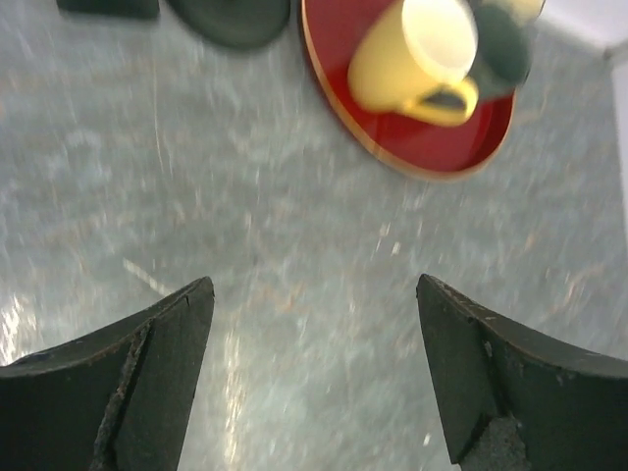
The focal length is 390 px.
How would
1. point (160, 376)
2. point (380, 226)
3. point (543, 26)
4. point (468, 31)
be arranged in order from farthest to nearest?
point (543, 26) > point (380, 226) > point (468, 31) > point (160, 376)

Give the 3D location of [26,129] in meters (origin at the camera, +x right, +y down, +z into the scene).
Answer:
(-0.203, -0.075, 0.263)

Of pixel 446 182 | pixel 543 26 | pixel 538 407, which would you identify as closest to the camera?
pixel 538 407

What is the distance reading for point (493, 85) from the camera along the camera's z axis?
1.220ft

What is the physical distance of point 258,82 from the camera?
0.349 metres

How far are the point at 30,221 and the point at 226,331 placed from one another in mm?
159

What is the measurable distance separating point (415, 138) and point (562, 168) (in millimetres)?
293

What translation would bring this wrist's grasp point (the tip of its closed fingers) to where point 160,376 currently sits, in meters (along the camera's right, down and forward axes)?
(-0.040, 0.018, -0.050)

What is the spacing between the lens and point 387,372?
15.17 inches

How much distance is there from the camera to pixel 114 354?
0.257 ft

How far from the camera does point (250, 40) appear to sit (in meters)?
0.343

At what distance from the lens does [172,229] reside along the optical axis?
0.302 m

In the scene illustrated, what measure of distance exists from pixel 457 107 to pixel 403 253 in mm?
169

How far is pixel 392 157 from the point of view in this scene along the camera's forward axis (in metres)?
0.406

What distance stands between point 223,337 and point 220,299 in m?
0.030

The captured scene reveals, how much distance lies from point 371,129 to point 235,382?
276 mm

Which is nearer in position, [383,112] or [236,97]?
[236,97]

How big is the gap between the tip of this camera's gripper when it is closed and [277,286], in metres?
0.195

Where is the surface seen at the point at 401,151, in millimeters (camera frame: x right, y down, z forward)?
(89, -93, 417)

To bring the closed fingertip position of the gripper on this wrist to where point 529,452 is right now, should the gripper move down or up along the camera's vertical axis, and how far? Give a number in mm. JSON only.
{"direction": "down", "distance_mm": 23}

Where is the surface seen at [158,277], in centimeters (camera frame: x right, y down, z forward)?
(-12.4, 3.1, 29.4)

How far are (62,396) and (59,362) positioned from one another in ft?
0.036

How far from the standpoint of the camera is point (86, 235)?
0.274 meters

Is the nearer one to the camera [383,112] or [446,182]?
[383,112]

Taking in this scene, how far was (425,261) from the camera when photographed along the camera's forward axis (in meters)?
0.423

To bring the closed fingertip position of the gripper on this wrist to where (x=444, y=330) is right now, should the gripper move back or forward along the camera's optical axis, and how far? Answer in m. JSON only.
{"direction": "back", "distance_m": 0.032}
